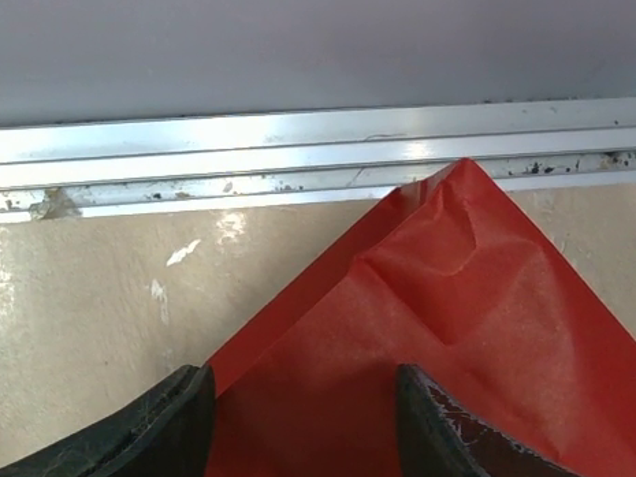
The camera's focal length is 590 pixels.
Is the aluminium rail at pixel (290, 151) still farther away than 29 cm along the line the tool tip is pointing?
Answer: No.
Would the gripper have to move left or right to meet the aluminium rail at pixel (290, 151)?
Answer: Left.
